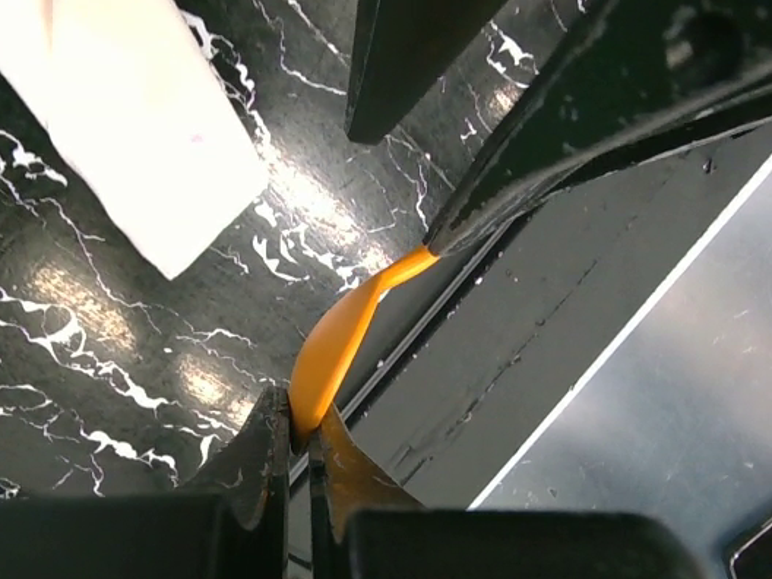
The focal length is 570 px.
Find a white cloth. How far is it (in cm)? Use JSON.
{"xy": [97, 50], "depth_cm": 23.6}
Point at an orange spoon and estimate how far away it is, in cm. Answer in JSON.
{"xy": [331, 347], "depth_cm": 12.2}
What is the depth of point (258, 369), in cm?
33.7
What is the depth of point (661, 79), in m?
0.06
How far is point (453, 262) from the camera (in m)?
0.36
